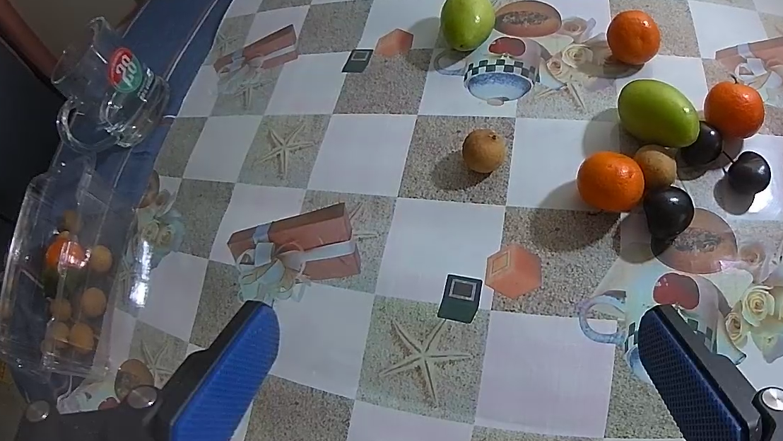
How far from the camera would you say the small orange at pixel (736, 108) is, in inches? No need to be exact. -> Its depth is about 8 in.
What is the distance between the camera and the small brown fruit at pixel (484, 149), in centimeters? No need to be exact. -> Roughly 25 cm from the viewpoint.
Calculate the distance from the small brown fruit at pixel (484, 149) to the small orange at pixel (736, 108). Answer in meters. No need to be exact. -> About 0.15 m.
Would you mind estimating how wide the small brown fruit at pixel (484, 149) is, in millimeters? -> Close to 25 mm.
